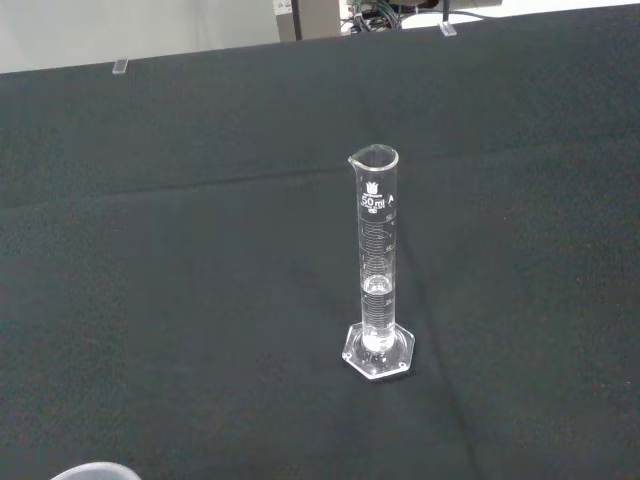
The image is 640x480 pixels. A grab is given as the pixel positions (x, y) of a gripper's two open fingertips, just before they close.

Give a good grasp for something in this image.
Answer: [[349, 174], [410, 211]]

